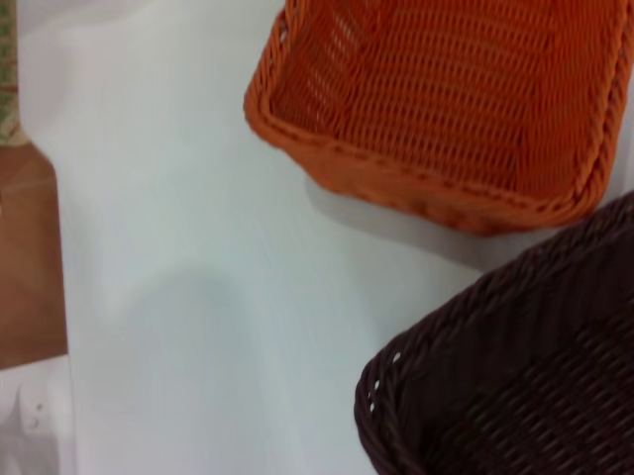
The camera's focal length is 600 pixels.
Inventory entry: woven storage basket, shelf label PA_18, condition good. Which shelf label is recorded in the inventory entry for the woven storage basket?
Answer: The recorded shelf label is PA_18.
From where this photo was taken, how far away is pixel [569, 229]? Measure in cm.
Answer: 28.6cm
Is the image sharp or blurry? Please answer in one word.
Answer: Blurry
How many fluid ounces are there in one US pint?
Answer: There are 16 US fluid ounces in one US pint.
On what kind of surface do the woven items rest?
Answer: They rest on a white surface.
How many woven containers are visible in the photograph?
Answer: Two containers
